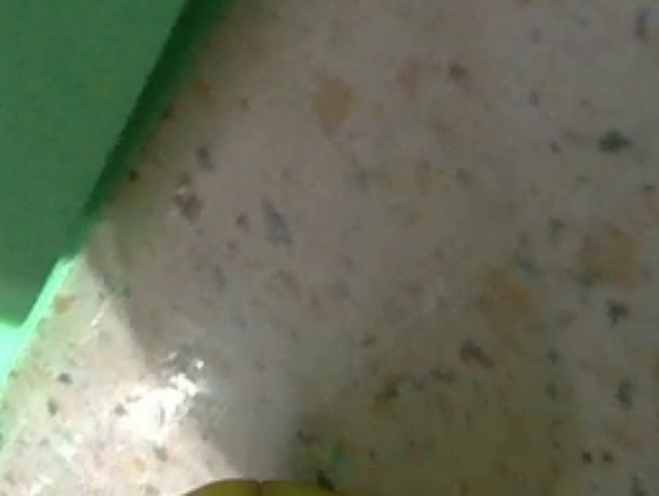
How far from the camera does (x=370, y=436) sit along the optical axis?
0.269 feet

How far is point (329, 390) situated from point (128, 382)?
31 mm

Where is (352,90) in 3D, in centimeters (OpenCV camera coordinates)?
(0.1, -1.0, 6.5)

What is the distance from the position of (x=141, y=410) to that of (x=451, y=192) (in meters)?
0.06

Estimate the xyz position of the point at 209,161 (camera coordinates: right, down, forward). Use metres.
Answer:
(-0.009, -0.007, 0.078)

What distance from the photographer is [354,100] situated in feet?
0.21

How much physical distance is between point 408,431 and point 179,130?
2.9 cm

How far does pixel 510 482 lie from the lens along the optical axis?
0.241ft

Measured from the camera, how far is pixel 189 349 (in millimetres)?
94

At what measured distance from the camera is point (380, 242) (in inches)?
2.77

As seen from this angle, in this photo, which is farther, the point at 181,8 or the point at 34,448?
the point at 34,448

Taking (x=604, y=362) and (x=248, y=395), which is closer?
(x=604, y=362)

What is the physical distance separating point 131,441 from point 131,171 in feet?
0.12

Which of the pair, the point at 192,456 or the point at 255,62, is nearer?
the point at 255,62

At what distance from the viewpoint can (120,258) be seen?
0.09 m

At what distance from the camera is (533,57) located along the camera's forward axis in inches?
2.17

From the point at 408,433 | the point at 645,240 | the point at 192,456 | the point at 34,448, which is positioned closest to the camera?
the point at 645,240

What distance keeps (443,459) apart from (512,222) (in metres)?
0.02

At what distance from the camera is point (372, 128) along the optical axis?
0.214ft

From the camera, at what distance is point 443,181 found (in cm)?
6.4

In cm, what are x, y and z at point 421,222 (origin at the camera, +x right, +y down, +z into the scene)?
(0.6, -0.2, 6.7)

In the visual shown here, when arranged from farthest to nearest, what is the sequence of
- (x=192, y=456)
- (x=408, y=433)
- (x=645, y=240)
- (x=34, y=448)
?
(x=34, y=448) → (x=192, y=456) → (x=408, y=433) → (x=645, y=240)
